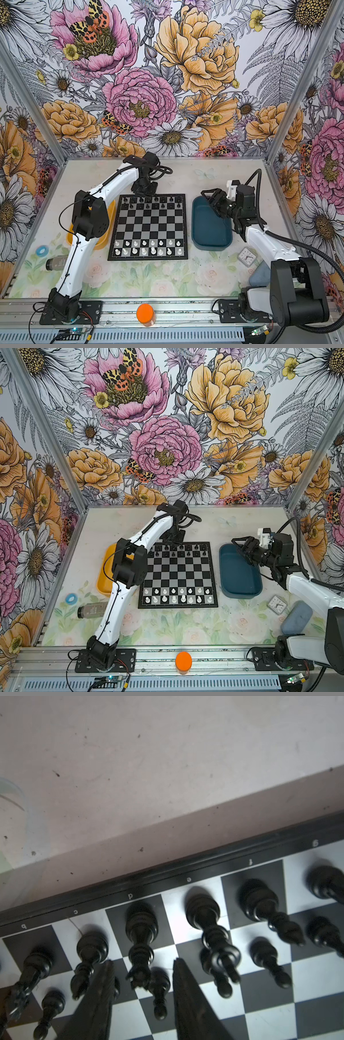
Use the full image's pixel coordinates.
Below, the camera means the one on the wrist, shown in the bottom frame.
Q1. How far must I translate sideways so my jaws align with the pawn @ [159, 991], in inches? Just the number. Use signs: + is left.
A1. -0.4

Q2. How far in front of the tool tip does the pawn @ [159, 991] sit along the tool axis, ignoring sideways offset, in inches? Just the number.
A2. 0.6

